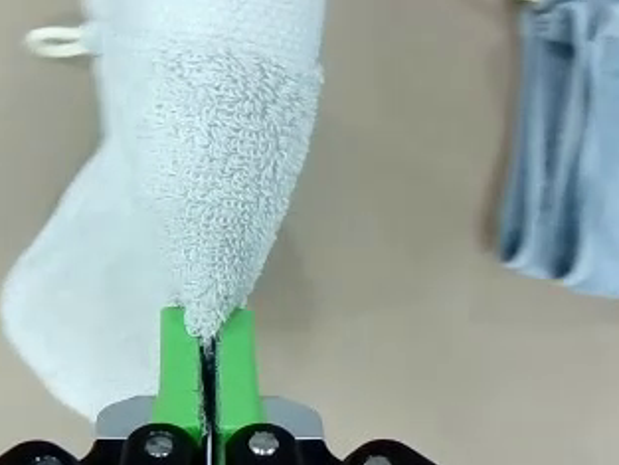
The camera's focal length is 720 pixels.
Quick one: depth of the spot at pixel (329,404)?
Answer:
Approx. 37.0 cm.
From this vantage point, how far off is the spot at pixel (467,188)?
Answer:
Approx. 36.1 cm.
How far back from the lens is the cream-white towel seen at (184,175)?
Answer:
Approx. 13.5 cm.
